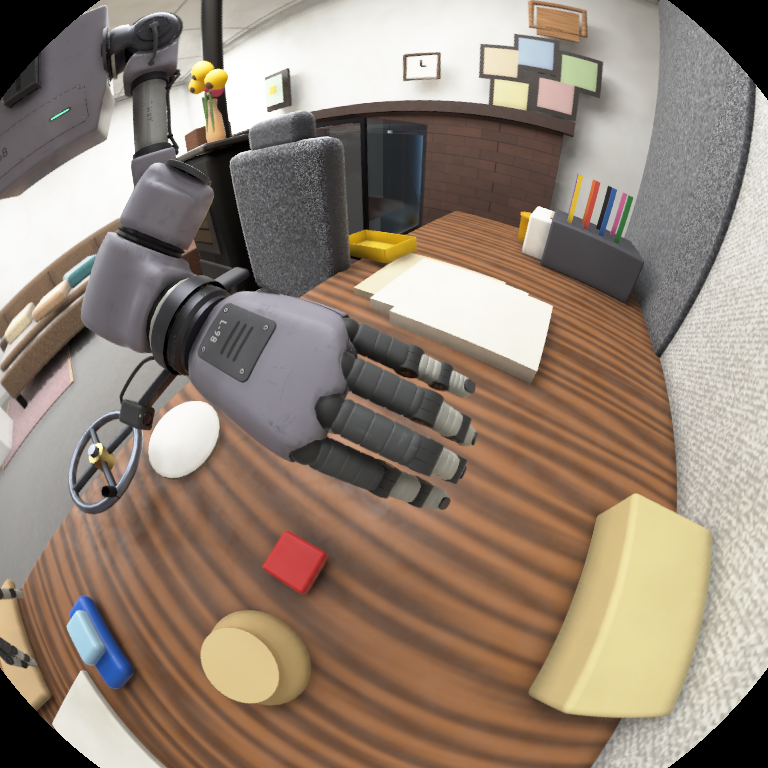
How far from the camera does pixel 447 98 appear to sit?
1.195 metres

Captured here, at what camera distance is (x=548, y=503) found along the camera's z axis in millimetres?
339

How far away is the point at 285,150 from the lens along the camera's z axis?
54.1cm

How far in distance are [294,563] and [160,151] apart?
603 mm

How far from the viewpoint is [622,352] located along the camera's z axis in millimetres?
557

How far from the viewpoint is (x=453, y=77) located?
3.460ft

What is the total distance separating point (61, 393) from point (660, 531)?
348.3cm

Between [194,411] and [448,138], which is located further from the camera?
[448,138]

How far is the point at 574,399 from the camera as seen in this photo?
1.513 ft

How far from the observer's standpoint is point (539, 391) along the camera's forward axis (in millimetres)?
475

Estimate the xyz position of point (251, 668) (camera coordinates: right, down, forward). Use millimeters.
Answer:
(-133, 285, 164)

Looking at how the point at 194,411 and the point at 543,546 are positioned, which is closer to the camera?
the point at 543,546

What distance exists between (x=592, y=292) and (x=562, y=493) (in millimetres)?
759

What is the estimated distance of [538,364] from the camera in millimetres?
474

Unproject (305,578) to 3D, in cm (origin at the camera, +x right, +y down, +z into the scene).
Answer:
(-8.8, 21.8, 26.3)

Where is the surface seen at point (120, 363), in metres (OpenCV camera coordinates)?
(-2.161, -0.168, 1.657)

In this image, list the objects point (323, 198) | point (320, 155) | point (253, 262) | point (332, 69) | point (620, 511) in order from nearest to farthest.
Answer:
point (620, 511)
point (320, 155)
point (323, 198)
point (253, 262)
point (332, 69)

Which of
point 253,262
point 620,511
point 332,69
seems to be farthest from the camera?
point 332,69

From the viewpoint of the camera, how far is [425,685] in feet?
0.630

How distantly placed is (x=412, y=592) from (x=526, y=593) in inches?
5.71

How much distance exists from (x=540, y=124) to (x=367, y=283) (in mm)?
1511

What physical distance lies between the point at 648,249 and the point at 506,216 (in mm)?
1008

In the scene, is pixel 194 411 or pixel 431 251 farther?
pixel 431 251
